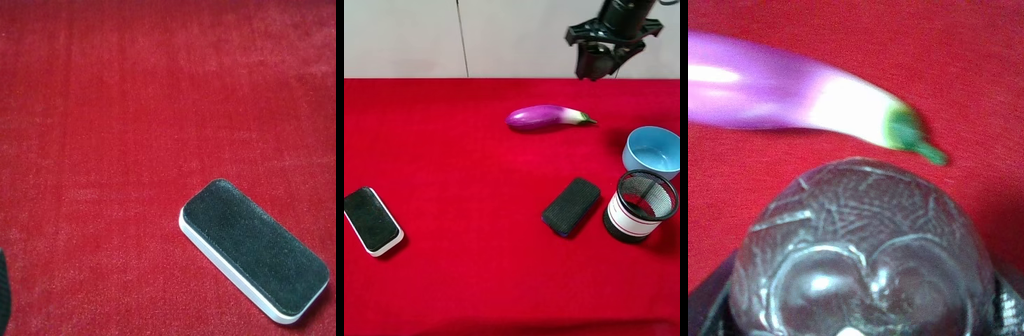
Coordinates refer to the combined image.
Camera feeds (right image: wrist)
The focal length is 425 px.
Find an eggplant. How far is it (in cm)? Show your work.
Pixel: (760, 90)
Opposite edges: (777, 127), (791, 53)
Size in pixels = √((791 − 777)² + (127 − 53)²) = 75 px
True size ≈ 4.1 cm
Distance = focal length × true size / size in pixels = 425 × 4.1 / 75 = 23.2 cm
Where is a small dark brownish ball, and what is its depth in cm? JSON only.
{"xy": [857, 259], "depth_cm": 7.8}
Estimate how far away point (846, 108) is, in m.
0.24
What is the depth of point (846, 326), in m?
0.07
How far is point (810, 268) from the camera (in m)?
0.08
